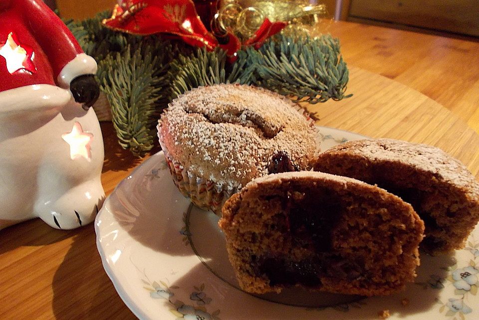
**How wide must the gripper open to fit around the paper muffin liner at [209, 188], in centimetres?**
6.5 cm

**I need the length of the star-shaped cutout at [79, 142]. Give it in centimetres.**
1.6 cm

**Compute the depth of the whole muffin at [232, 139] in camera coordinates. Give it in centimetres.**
21.1 cm

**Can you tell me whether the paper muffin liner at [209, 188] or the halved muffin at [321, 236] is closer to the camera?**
the halved muffin

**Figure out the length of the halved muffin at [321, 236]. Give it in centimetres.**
7.2 cm

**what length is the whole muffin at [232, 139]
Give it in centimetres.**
6.5 cm

